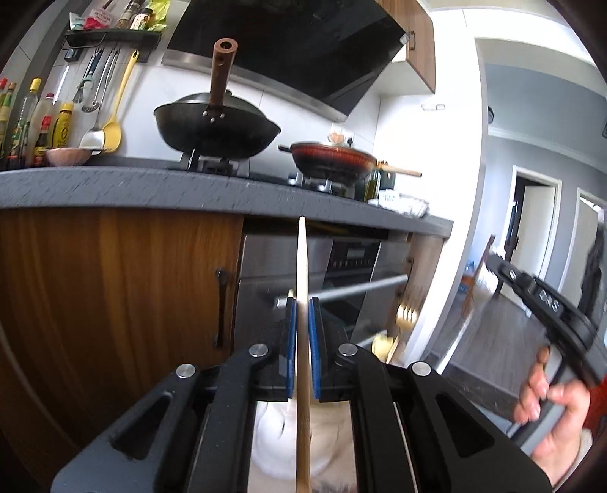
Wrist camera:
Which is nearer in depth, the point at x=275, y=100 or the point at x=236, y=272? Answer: the point at x=236, y=272
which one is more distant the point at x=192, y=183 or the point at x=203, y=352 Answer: the point at x=203, y=352
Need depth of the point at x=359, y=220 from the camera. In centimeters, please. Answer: roughly 47.5 centimetres
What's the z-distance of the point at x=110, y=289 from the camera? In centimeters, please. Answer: roughly 24.3 centimetres
